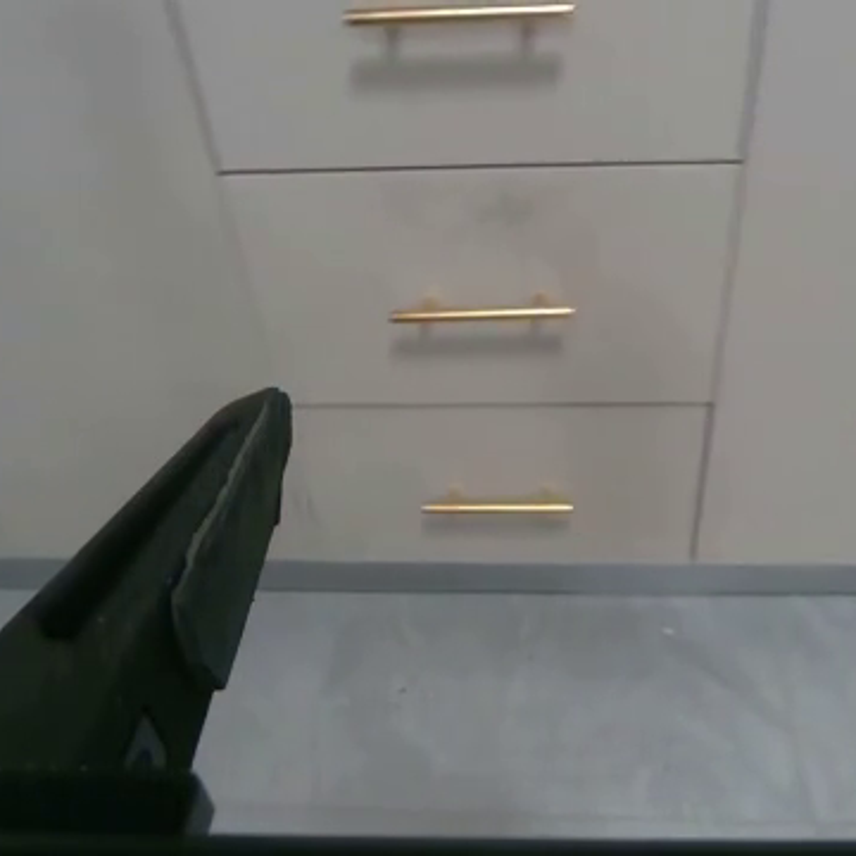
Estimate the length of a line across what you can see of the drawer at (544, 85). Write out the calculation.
Real span ≈ 38.6 cm
Endpoints: (200, 85), (745, 85)
Span in the image = 745 - 200 = 545 px
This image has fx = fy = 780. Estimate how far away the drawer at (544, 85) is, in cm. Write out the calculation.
Depth = focal length * real span / span in the image = 780 * 38.6 / 545 = 55.2 cm
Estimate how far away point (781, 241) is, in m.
0.604
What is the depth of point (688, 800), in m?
0.742
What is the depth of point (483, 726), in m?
0.805
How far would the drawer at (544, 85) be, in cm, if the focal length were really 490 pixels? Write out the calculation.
Depth = focal length * real span / span in the image = 490 * 38.6 / 545 = 34.7 cm
